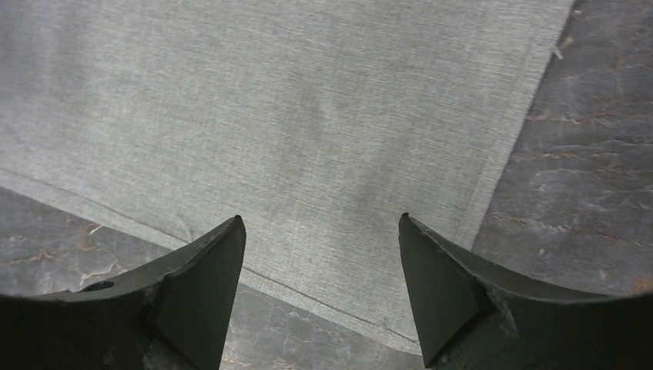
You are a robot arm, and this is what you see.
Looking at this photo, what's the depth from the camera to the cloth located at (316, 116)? Roughly 22 cm
